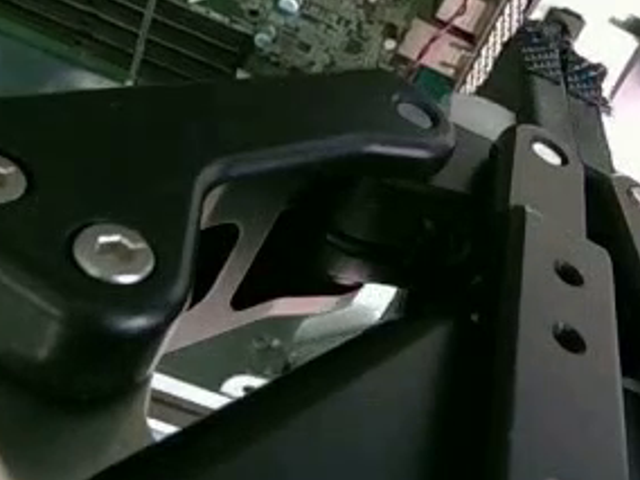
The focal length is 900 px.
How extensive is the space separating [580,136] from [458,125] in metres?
0.02

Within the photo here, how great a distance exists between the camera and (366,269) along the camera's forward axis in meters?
0.11

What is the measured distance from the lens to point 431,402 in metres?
0.08

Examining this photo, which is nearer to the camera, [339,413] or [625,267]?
[339,413]

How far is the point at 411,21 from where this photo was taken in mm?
357

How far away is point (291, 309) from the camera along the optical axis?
0.11 metres

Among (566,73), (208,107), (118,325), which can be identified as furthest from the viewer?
(566,73)

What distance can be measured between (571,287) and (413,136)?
2.9 centimetres

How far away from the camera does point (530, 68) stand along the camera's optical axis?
0.15 metres

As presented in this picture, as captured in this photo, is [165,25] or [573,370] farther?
[165,25]

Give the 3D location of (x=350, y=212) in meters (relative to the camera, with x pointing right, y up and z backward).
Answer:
(0.004, 0.003, -0.109)

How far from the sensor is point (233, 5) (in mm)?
369

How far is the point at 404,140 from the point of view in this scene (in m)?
0.11

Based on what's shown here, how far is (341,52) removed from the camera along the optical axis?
374 mm

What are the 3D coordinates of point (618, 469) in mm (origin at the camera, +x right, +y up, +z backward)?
(24, -18, -70)

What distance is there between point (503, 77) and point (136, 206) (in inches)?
3.43

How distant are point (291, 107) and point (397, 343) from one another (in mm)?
33

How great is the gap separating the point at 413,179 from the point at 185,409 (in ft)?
0.63

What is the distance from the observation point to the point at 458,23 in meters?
0.33

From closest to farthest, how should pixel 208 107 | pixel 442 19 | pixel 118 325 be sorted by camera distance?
pixel 118 325 → pixel 208 107 → pixel 442 19

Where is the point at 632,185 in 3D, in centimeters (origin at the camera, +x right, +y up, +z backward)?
(4.4, 0.8, -12.3)

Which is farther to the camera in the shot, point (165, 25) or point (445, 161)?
point (165, 25)

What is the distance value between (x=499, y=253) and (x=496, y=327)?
1.3 cm
